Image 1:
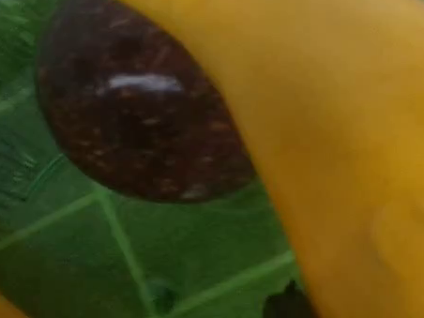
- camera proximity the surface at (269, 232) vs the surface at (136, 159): The surface at (136, 159)
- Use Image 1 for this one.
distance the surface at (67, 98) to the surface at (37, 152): 0.060 metres
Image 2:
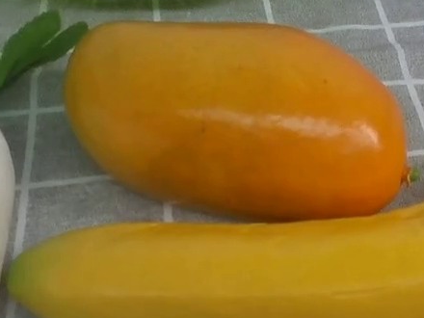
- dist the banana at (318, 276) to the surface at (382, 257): 0.018 metres
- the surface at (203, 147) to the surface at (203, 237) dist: 0.032 metres
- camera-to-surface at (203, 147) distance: 0.263 metres
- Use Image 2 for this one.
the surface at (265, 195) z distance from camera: 0.267 metres
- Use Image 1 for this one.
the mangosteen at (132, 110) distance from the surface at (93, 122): 0.011 metres
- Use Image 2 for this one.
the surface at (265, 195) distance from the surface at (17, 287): 0.077 metres
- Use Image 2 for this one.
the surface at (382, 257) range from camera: 0.232 metres
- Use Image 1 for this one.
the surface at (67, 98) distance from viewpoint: 0.210 metres
